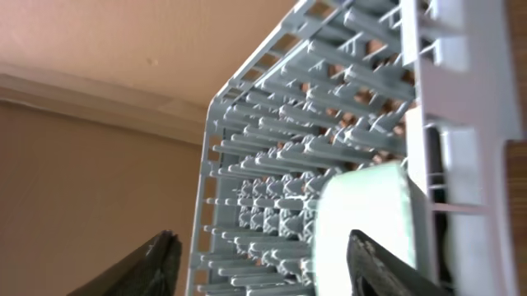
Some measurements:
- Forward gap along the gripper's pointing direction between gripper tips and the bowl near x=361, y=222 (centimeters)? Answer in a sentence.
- In the gripper's forward direction, the gap from the tips to the bowl near x=361, y=222 measures 4.1 cm.
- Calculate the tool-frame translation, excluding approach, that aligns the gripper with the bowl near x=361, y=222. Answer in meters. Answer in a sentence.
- The in-plane displacement from the gripper axis to the bowl near x=361, y=222 amounts to 0.054 m right and 0.027 m down.
